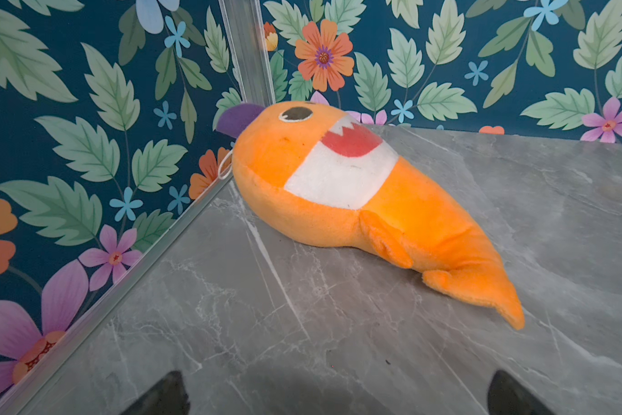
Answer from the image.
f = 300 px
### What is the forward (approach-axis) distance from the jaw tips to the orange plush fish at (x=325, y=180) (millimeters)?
About 124 millimeters.

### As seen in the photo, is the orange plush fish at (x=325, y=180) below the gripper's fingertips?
No.

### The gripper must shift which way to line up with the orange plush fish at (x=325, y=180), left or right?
Should be left.

